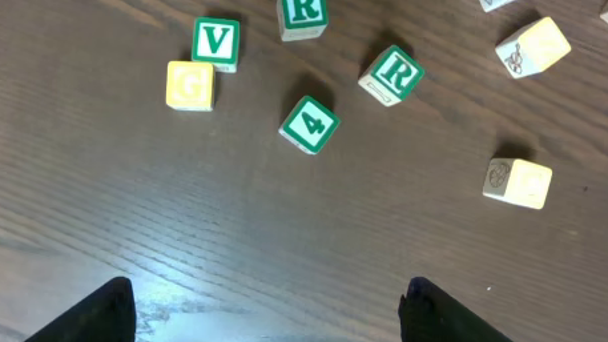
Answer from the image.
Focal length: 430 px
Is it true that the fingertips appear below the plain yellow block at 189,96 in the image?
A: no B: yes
B

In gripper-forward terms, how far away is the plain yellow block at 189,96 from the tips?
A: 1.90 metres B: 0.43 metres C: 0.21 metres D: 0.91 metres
C

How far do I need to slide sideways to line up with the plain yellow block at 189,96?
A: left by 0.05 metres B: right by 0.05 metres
A

